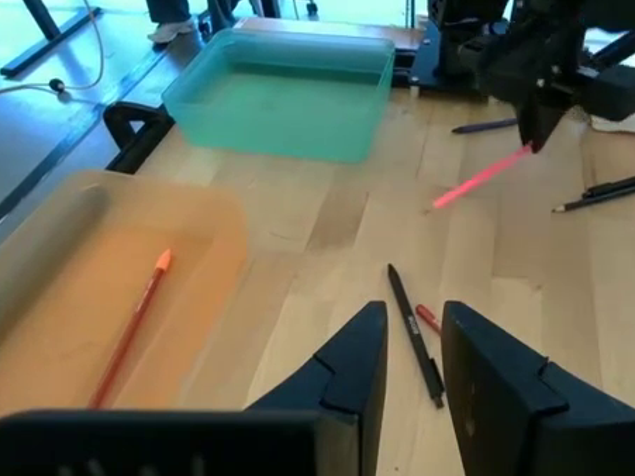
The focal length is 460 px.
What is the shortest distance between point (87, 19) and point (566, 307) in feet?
11.896

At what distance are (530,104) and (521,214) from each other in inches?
4.55

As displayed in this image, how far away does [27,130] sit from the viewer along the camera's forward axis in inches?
95.22

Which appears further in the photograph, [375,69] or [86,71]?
[86,71]

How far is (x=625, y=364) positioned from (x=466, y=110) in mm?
377

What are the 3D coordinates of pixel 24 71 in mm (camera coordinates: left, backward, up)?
(1643, -2812, 945)

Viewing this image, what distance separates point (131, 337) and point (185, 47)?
9.047 ft

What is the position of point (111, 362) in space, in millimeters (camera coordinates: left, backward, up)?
(175, -414, -108)

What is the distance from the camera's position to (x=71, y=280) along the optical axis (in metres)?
0.486

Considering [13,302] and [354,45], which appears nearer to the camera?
[13,302]

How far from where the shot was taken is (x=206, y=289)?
457 millimetres

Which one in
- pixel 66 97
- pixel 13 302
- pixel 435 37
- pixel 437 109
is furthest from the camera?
pixel 66 97

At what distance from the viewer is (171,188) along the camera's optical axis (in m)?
0.466

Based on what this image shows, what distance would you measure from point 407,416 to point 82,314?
317 mm

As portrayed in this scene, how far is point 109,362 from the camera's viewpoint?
41.8 cm

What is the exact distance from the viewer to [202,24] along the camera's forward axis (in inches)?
113.08

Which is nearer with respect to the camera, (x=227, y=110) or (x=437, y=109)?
(x=227, y=110)

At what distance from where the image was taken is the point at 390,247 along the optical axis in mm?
462

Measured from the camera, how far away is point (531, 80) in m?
0.357

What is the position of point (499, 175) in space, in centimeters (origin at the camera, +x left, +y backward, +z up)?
(-21.2, -50.9, 7.3)

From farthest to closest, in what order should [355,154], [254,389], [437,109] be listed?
[437,109], [355,154], [254,389]

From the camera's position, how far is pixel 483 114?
0.586m

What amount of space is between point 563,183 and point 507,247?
0.122m
